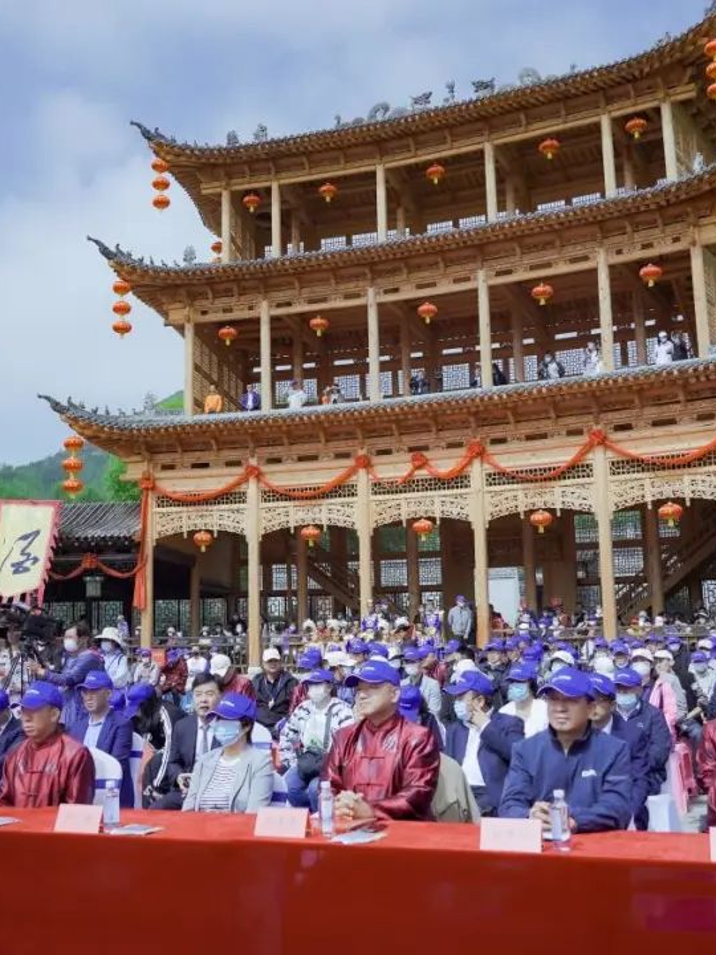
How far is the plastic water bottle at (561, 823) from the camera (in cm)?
384.4
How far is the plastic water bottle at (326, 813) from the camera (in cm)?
412.5
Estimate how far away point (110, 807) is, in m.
4.410
